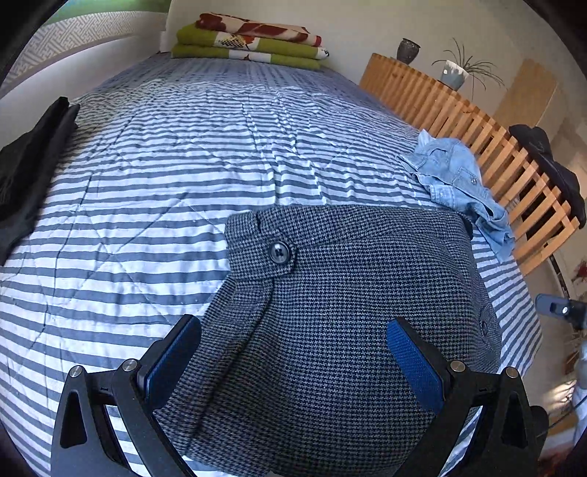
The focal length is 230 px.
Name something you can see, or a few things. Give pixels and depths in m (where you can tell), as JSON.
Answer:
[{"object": "blue-and-white striped quilt", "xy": [183, 165], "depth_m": 0.299}, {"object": "black garment", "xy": [29, 173]}]

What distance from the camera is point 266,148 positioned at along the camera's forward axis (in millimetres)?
363

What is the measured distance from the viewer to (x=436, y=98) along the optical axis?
0.778 meters

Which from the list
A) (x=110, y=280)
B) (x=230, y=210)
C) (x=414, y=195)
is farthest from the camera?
(x=414, y=195)

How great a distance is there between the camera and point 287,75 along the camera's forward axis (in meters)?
0.790

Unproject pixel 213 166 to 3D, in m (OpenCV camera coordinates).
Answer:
(-0.120, -0.124, 0.310)

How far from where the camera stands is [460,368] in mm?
59

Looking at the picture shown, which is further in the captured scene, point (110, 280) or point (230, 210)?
point (230, 210)

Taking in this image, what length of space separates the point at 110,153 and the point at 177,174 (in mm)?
174

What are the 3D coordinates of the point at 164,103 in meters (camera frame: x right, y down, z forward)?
(-0.324, -0.362, 0.410)

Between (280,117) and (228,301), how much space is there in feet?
1.419

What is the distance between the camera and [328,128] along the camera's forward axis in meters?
0.481

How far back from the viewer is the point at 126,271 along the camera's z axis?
192 mm

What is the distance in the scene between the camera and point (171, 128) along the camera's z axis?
347mm

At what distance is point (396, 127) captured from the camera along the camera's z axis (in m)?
0.668

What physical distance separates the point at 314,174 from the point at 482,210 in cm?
40.8

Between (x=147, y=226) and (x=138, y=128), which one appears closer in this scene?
(x=147, y=226)

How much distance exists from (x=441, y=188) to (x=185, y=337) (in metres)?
0.568
